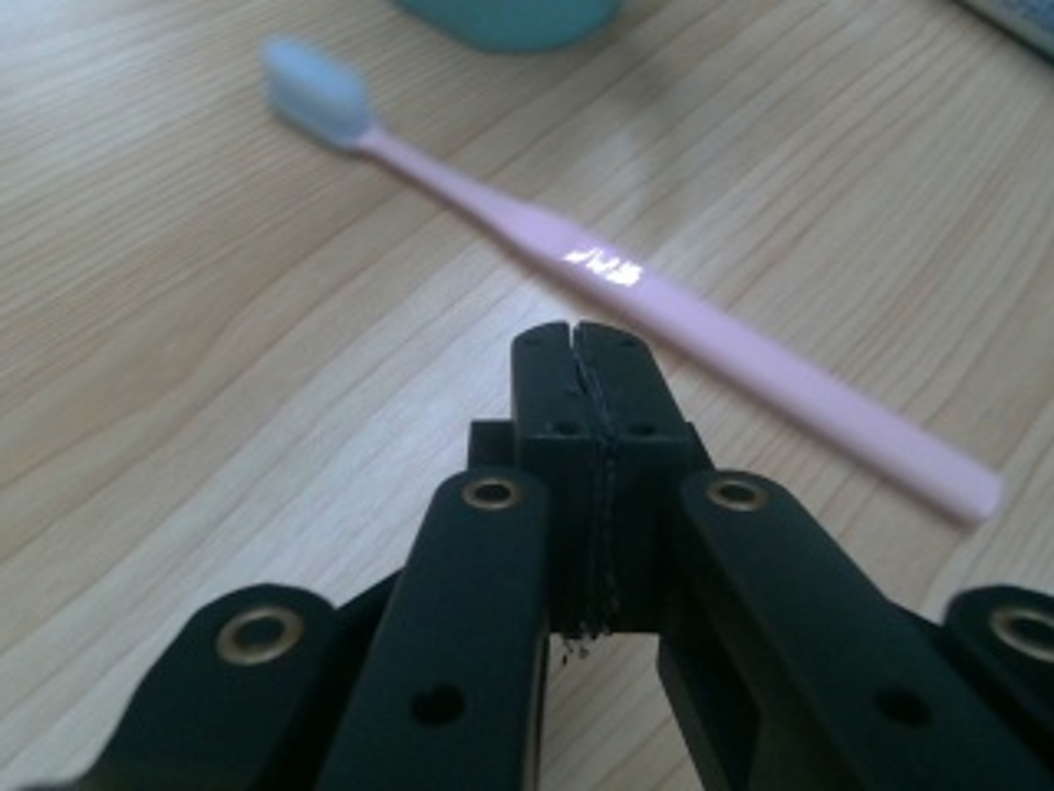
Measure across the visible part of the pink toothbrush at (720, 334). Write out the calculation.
True span ≈ 19.7 cm
Opposite edges: (265, 62), (997, 500)
Apparent span = √((997 - 265)² + (500 - 62)²) = 853 px
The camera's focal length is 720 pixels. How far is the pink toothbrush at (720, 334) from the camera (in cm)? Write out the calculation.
Depth = focal length × true span / apparent span = 720 × 19.7 / 853 = 16.6 cm
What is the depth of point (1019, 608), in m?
0.061
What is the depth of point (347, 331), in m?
0.151
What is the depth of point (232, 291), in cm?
15.2
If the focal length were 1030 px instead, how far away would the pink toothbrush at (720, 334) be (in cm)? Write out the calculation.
Depth = focal length × true span / apparent span = 1030 × 19.7 / 853 = 23.8 cm
